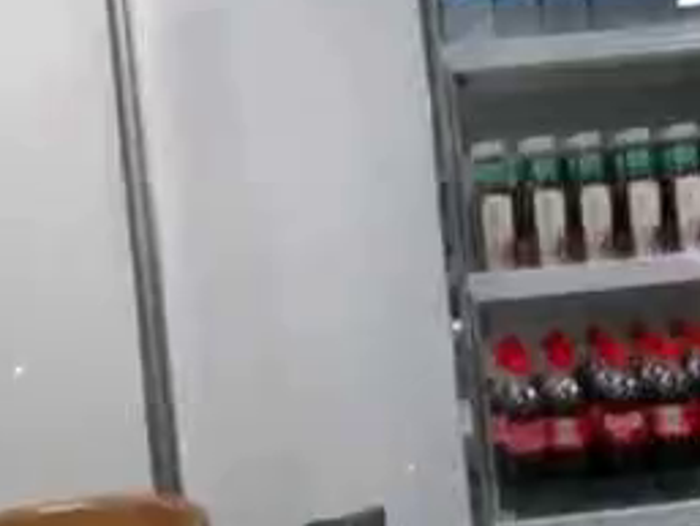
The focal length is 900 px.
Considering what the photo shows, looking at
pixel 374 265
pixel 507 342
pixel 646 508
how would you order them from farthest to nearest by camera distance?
1. pixel 374 265
2. pixel 507 342
3. pixel 646 508

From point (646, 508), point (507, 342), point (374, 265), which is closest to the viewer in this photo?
point (646, 508)

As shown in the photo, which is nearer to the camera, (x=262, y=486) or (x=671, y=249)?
(x=671, y=249)

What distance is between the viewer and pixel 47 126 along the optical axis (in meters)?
1.988

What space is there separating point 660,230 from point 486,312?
38.8 centimetres

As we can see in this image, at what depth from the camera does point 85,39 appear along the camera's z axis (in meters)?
1.984

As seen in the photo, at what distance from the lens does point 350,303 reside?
6.116 ft

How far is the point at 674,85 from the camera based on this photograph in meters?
1.521

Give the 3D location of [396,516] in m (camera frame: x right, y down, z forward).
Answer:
(0.098, 0.518, 1.832)

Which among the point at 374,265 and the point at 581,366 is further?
the point at 374,265

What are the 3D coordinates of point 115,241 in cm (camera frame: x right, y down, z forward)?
(-46.4, -4.2, 195.4)

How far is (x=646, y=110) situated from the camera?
156.3cm

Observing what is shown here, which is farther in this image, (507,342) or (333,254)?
(333,254)

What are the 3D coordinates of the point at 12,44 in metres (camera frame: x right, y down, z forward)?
(-0.671, -0.441, 2.007)

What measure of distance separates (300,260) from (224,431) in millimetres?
385

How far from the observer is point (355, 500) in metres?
1.849

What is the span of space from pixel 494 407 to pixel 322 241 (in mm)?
674

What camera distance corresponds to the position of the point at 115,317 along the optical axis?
194.8 cm

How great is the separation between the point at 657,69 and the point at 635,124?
206 millimetres

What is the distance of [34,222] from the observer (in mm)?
1985

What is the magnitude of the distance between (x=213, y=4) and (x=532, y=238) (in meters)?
0.967

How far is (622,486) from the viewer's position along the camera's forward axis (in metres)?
1.259

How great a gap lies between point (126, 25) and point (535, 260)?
1.076 meters
